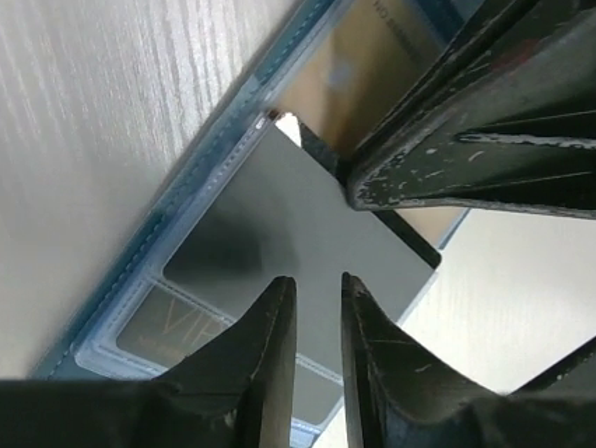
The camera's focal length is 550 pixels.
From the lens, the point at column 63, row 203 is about 131 millimetres away.
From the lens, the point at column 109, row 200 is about 136 millimetres away.
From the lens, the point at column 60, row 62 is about 120 millimetres away.
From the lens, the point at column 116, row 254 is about 141 millimetres away.
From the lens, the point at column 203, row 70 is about 137 millimetres away.
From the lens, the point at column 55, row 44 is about 118 millimetres away.
